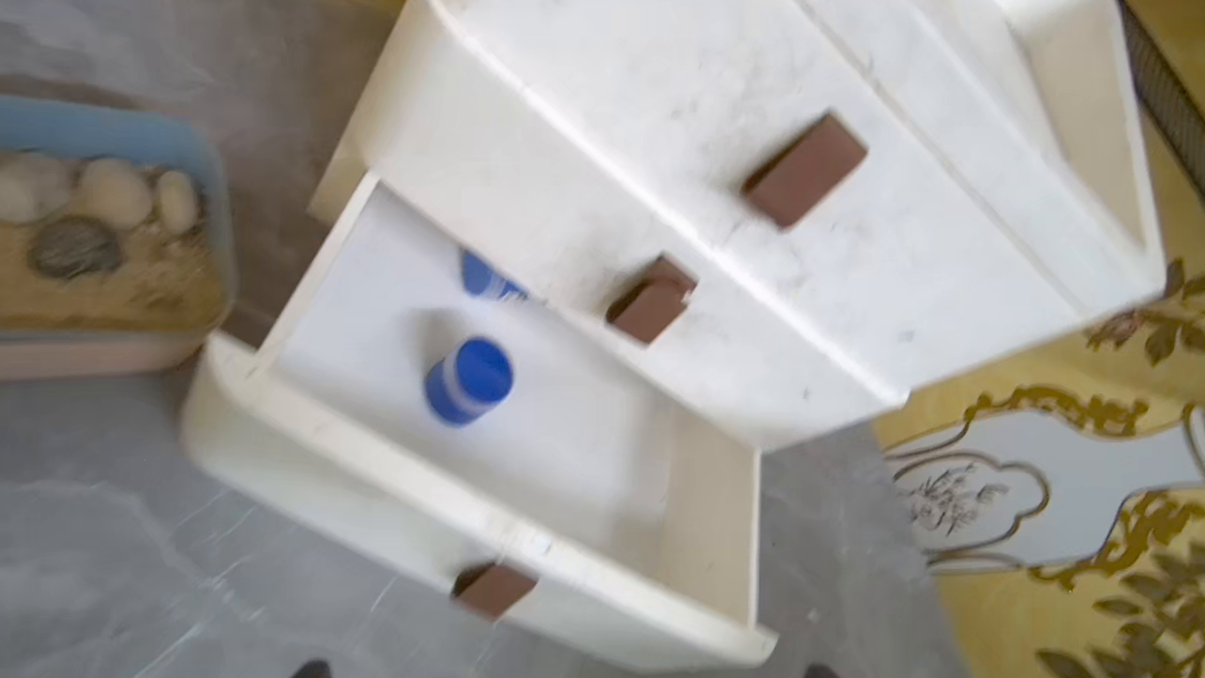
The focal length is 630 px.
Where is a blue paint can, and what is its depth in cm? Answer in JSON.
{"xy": [472, 377], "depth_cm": 30.1}
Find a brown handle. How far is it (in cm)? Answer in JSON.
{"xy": [823, 158], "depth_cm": 19.7}
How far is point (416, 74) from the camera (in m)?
0.218
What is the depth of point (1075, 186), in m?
0.198
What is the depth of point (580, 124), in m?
0.213
